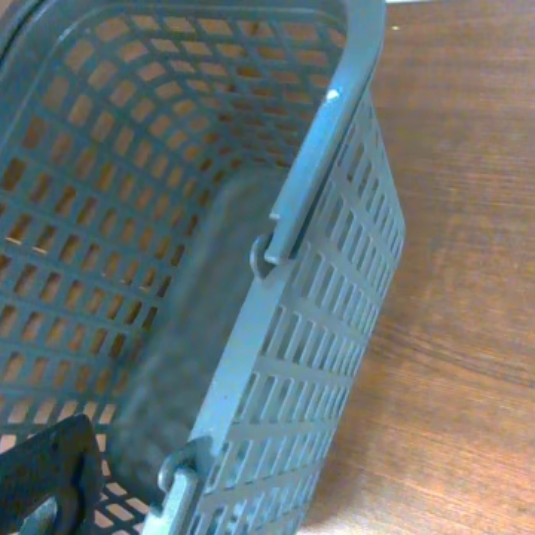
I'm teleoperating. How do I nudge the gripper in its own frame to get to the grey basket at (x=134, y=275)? 0.207 m to the left / 0.148 m down / 0.361 m forward.
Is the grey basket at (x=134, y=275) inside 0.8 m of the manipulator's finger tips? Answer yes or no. Yes.
